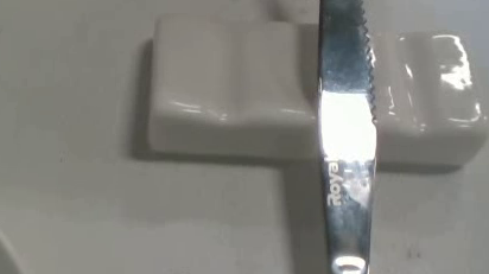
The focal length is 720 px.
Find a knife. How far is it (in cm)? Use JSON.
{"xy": [347, 134], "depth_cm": 21.5}
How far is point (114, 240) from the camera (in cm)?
21.2
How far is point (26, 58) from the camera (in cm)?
23.3
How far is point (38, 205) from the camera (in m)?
0.213
